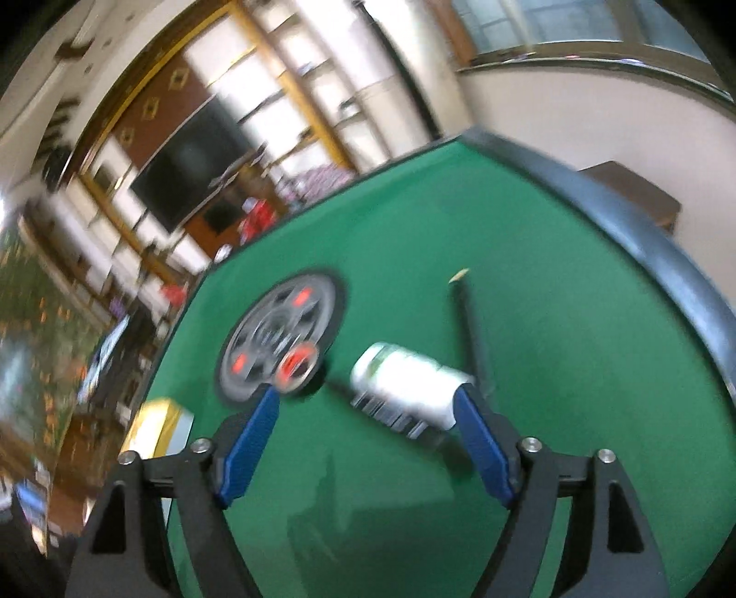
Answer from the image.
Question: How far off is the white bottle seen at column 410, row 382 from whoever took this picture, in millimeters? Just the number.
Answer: 175

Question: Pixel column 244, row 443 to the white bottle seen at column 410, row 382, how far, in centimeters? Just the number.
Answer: 11.9

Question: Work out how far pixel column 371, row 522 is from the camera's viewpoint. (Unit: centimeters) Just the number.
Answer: 14.6

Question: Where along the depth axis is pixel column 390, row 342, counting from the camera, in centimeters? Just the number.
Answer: 24.6

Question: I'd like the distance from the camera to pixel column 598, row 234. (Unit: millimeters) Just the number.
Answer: 196

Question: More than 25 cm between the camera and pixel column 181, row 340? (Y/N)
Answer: Y

